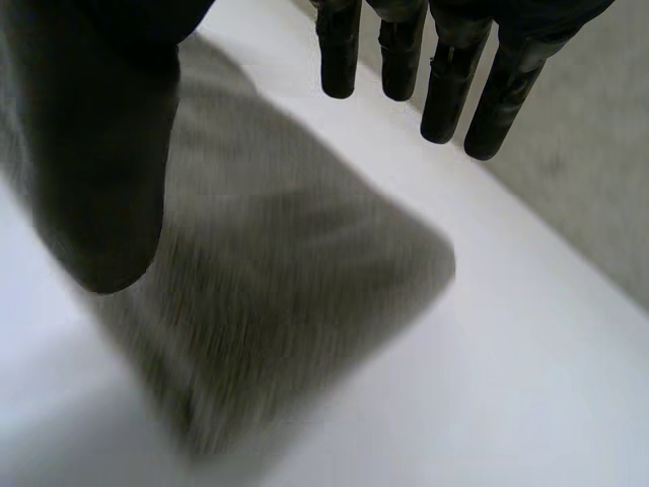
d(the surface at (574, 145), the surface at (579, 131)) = 2 cm
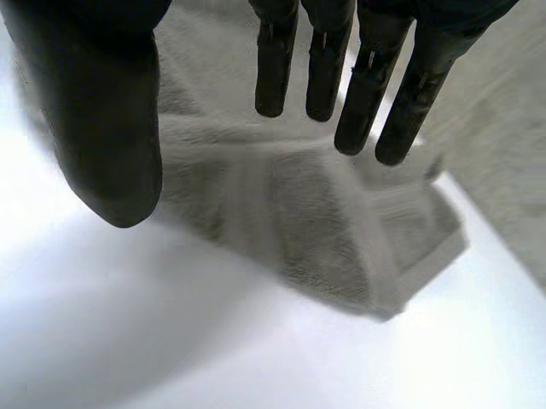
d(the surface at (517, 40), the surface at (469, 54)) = 7 cm
